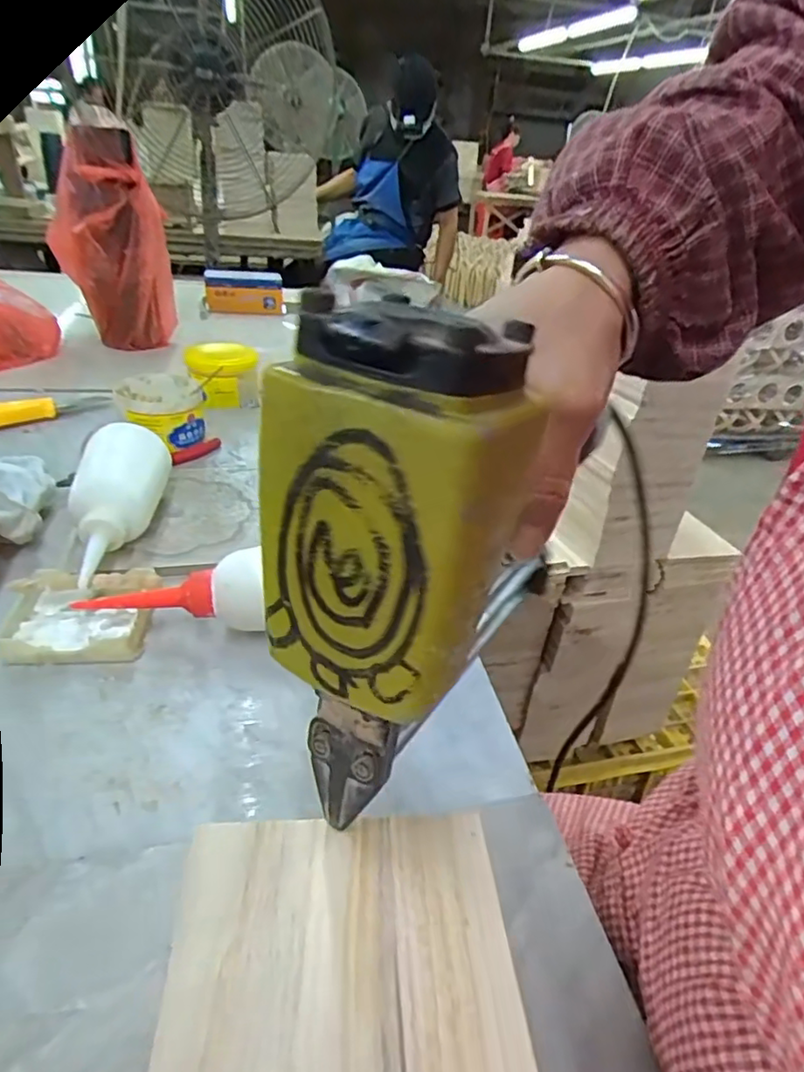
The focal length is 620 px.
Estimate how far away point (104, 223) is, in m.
0.76
